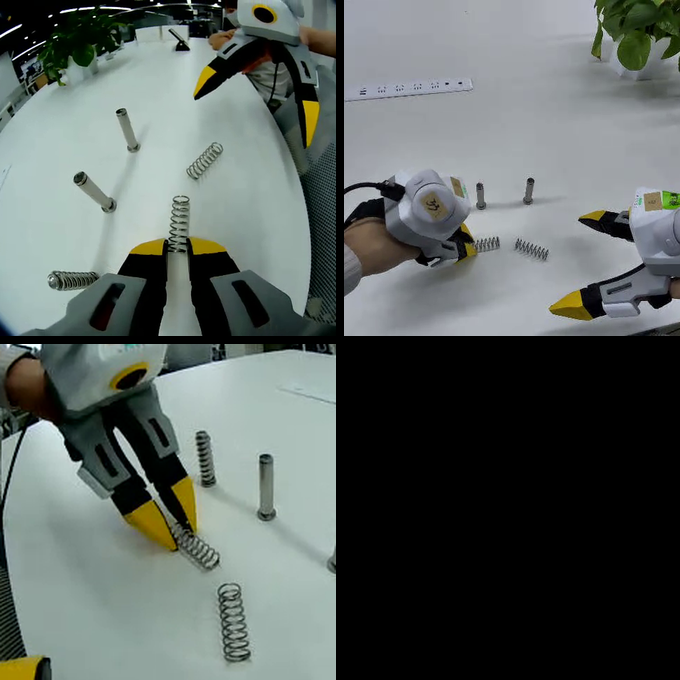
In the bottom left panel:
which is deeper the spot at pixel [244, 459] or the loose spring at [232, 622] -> Probably the spot at pixel [244, 459].
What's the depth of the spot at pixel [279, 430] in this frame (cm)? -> Roughly 40 cm.
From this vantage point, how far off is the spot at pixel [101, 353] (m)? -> Looks like 0.15 m.
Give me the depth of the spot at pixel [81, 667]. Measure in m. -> Depth: 0.17 m.
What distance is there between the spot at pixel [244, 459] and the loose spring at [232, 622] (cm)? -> Roughly 22 cm.
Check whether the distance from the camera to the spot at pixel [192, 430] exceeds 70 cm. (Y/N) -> N.
